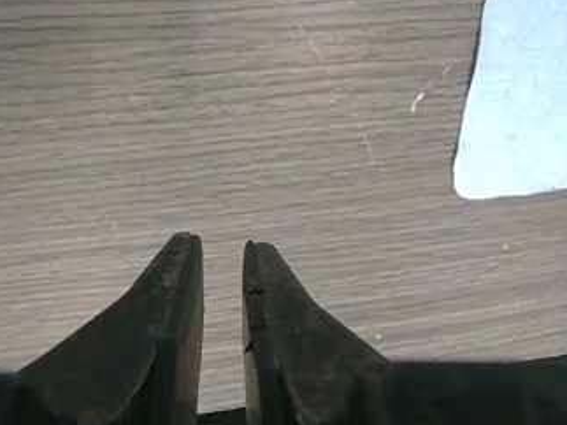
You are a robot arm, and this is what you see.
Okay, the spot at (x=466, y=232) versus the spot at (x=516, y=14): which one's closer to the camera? The spot at (x=516, y=14).
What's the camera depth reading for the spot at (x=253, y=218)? 227 millimetres.
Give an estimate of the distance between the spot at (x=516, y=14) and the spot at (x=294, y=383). 168 millimetres.
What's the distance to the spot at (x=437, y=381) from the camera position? 35 millimetres.
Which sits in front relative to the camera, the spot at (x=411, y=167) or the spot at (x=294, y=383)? The spot at (x=294, y=383).
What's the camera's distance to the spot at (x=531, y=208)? 259 millimetres.
